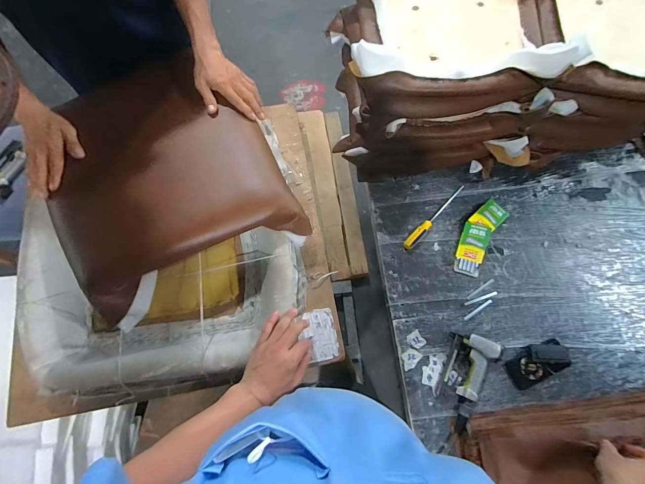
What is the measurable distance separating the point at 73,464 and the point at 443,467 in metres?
1.314

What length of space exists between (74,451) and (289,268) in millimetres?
1079

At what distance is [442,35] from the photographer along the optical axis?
33.31 inches

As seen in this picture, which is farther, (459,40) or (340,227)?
(340,227)

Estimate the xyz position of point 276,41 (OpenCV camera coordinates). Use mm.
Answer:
(-300, -1319, 2152)

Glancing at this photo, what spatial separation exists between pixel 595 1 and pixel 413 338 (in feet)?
3.347

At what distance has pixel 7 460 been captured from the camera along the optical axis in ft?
3.170

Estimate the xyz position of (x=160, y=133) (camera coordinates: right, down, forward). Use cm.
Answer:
(-32.9, -22.1, 66.6)

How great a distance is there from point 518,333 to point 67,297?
1110 mm

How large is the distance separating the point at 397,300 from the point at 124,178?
0.747 m

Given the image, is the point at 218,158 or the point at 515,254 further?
the point at 515,254

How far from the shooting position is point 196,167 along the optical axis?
636mm

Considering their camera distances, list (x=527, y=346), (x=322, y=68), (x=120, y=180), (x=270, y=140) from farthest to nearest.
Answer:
(x=322, y=68), (x=527, y=346), (x=270, y=140), (x=120, y=180)

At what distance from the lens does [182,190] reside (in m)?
0.612

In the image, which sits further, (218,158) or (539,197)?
(539,197)

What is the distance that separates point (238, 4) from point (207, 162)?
203.7cm

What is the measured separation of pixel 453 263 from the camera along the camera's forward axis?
0.990 meters

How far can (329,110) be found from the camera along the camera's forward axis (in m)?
2.053

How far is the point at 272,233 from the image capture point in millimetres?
642

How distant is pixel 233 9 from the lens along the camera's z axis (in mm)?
2115

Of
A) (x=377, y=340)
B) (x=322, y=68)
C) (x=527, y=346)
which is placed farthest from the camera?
(x=322, y=68)

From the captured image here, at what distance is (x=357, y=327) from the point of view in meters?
1.617

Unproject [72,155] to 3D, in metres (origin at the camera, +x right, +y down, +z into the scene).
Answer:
(-0.490, -0.170, 0.643)
